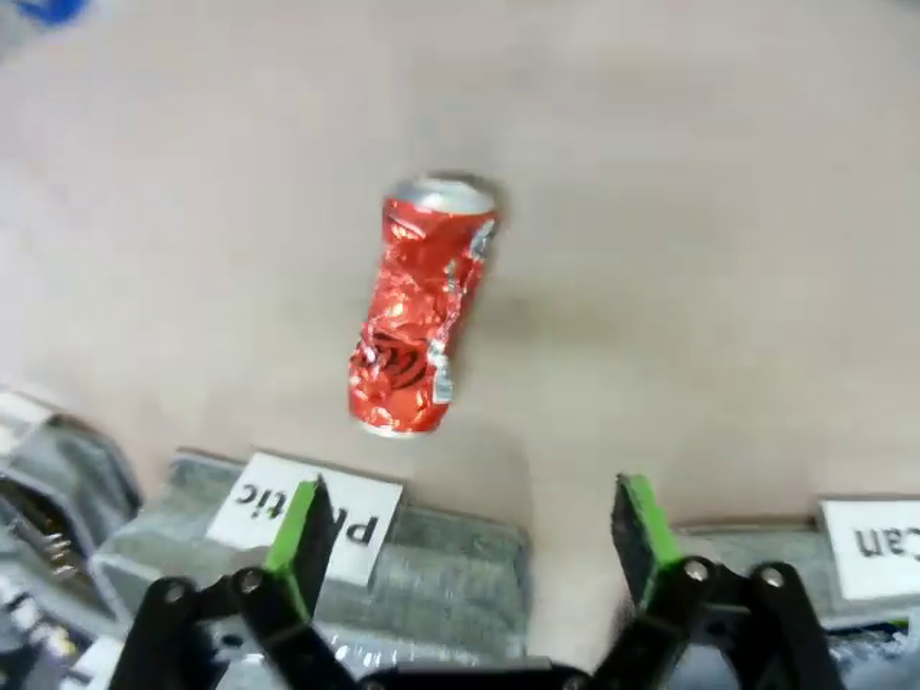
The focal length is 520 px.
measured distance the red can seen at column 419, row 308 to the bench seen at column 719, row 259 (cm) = 15.6
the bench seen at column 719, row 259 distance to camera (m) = 0.242
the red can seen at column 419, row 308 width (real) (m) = 0.048
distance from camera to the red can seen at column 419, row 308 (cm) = 24.7
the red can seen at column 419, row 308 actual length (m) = 0.130
